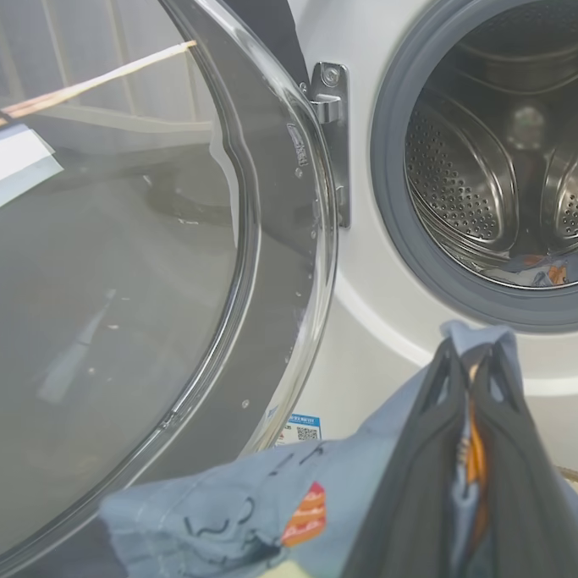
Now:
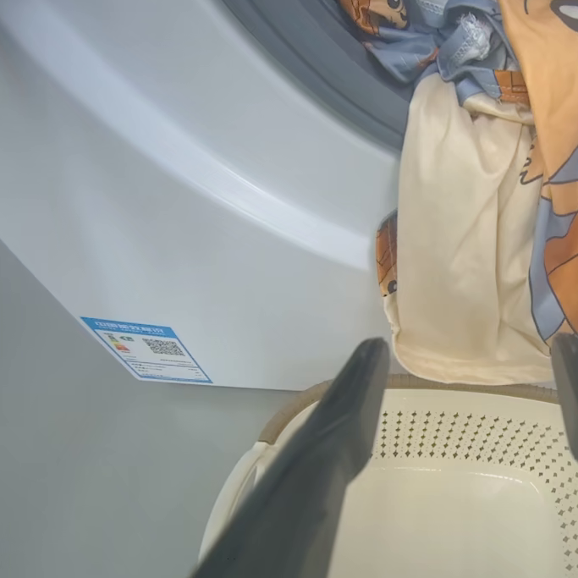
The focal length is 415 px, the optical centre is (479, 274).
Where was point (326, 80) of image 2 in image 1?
[439, 280]
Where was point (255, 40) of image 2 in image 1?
[414, 265]
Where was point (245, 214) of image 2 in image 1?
[390, 343]
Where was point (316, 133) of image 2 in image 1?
[431, 303]
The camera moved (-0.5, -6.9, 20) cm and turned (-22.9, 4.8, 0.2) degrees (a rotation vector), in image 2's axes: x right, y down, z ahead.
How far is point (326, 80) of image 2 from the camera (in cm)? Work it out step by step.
In image 1: (439, 280)
Lens distortion: small
With the camera's turn undone = (439, 280) rotated by (22.9, -4.8, -0.2) degrees = (398, 105)
Parallax in x = 398 − 326 = 72 px
Pixels from centre = 398 − 479 = -81 px
Depth = (focal length × move right − pixels from centre × move ahead) / parallax = (415 × (-0.5) − (-81) × 20) / 72 = (-207.5 − (-1620)) / 72 = 1412.5 / 72 = 19.6 cm
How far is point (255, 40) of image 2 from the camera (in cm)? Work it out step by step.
In image 1: (414, 265)
Lens distortion: too large to triangulate
Depth by eye ≈ 17.0 cm
